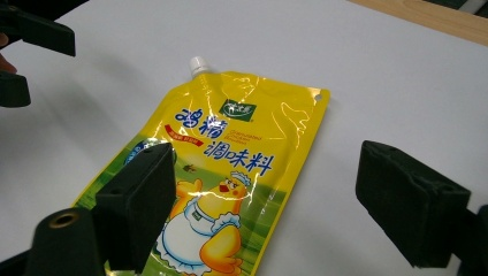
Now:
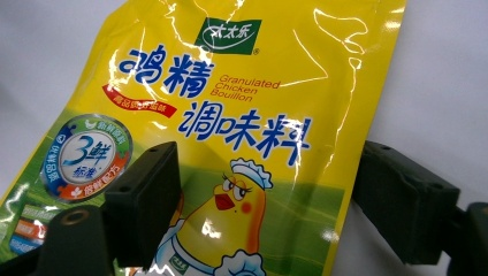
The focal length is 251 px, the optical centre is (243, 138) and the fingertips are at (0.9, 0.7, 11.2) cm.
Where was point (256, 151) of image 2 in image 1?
[245, 168]
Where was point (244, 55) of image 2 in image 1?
[245, 121]
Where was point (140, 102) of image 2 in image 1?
[184, 137]
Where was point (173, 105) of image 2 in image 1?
[202, 140]
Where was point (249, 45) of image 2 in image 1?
[248, 117]
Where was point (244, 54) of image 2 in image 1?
[245, 121]
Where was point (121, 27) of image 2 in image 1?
[178, 96]
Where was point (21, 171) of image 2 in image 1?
[107, 164]
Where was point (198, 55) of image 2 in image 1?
[220, 117]
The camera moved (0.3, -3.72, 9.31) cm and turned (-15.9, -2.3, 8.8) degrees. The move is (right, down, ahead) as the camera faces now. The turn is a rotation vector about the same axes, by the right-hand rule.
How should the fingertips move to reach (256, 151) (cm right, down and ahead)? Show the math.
Match in image 1: (245, 168)
Lens distortion: small
Without the rotation = (245, 168) rotated by (15.9, 2.3, -8.8) degrees = (254, 97)
Disparity in y = 97 - 151 = -54 px
Pixels from centre = 97 - 138 = -41 px
Depth = (focal length * move down - pixels from centre * move ahead) / disparity = (251 * (-3.72) - (-41) * 9.31) / (-54) = (-933.72 - (-381.71)) / (-54) = -552.01 / (-54) = 10.2 cm
Right of the camera = (x - centre x) * depth / focal length = (256 - 243) * 10.2 / 251 = 0.5 cm
Down from the camera = (y - centre y) * depth / focal length = (151 - 138) * 10.2 / 251 = 0.5 cm
Offset = (right, down, depth) - fingertips = (0.5, 0.5, 10.2) - (0.9, 0.7, 11.2) = (-0.4, -0.2, -1.0) cm
Between the fingers? yes
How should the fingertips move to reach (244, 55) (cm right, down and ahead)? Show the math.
Match in image 1: (245, 121)
Lens distortion: small
Without the rotation = (245, 121) rotated by (15.9, 2.3, -8.8) degrees = (247, 47)
Disparity in y = 47 - 55 = -8 px, too small to triangulate
Estimated depth ~ 12.1 cm
Right of the camera = (x - centre x) * depth / focal length = (244 - 243) * 12.1 / 251 = 0.0 cm
Down from the camera = (y - centre y) * depth / focal length = (55 - 138) * 12.1 / 251 = -4.0 cm
Offset = (right, down, depth) - fingertips = (0.0, -4.0, 12.1) - (0.9, 0.7, 11.2) = (-0.9, -4.7, 0.9) cm
Between the fingers? no
